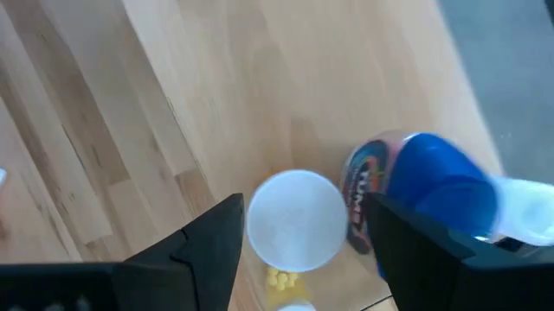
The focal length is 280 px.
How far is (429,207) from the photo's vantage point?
0.337 feet

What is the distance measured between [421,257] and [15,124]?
0.41 meters

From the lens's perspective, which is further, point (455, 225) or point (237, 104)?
point (237, 104)

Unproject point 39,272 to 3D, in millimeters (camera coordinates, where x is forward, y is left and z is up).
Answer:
(35, 30, -15)

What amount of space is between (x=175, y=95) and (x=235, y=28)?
59 millimetres

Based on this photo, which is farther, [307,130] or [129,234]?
[129,234]

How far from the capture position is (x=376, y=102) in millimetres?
194

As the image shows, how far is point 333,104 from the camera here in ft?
0.63

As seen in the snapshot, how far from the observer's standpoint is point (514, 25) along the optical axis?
124.6cm

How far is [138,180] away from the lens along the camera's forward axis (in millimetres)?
322

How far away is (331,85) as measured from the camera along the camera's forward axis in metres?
0.19

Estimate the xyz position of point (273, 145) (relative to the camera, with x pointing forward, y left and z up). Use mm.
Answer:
(187, 6, 7)

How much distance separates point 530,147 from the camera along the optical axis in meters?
1.28

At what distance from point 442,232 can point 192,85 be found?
16.1 cm

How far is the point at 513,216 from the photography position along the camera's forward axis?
0.482 feet

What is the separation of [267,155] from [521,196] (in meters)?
0.14

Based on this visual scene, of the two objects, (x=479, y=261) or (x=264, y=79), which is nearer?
(x=479, y=261)
